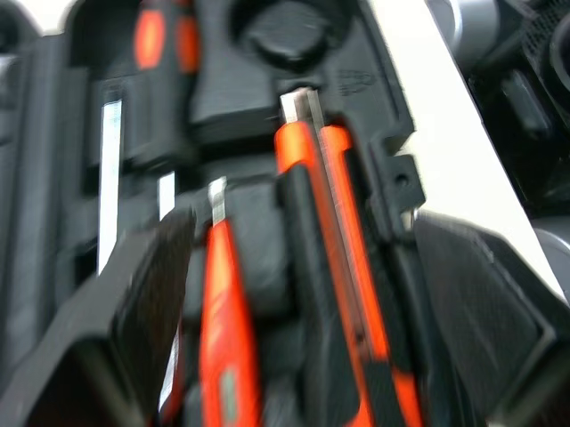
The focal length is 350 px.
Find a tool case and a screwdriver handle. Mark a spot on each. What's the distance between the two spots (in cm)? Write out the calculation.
Tool case: at (264, 49), depth ~ 15.9 cm
Screwdriver handle: at (228, 351), depth ~ 11.8 cm
Gap across the image ~ 12.2 cm
Depth gap = 15.9 - 11.8 = 4.1 cm
Total distance = sqrt(gap across the image**2 + depth gap**2) = sqrt(12.2**2 + 4.1**2) = 12.9 cm
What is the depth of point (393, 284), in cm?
12.5
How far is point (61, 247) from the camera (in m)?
0.13
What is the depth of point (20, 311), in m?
0.12
